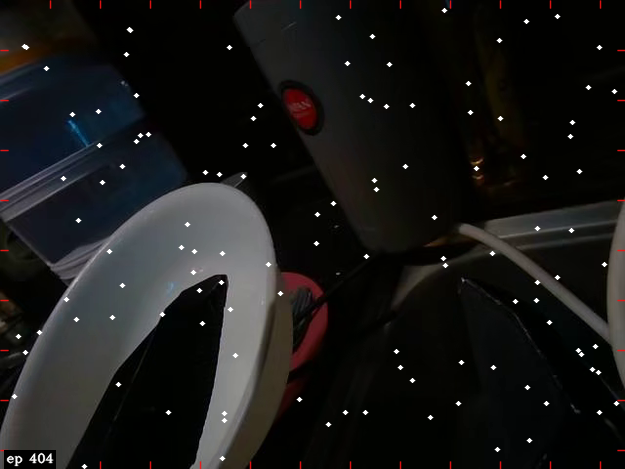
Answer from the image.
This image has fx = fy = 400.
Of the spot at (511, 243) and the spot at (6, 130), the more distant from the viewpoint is the spot at (6, 130).
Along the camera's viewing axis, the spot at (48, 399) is 18 centimeters out.
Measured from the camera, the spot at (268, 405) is 12 centimeters away.
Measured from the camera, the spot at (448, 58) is 31 centimeters away.
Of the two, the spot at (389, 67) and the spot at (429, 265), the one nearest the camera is the spot at (389, 67).
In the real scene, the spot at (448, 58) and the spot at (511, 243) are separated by 16 centimeters, point to point.
